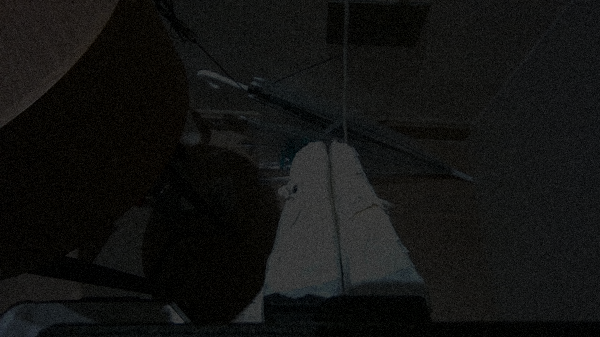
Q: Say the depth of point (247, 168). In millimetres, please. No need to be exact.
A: Its depth is about 807 millimetres.
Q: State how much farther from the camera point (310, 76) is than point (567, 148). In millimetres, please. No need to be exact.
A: 212 millimetres.
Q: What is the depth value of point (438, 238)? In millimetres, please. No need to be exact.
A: The depth is 731 millimetres.
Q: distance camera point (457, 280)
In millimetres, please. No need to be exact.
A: Looks like 694 millimetres.
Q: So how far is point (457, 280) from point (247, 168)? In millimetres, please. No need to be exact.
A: My estimate is 579 millimetres.
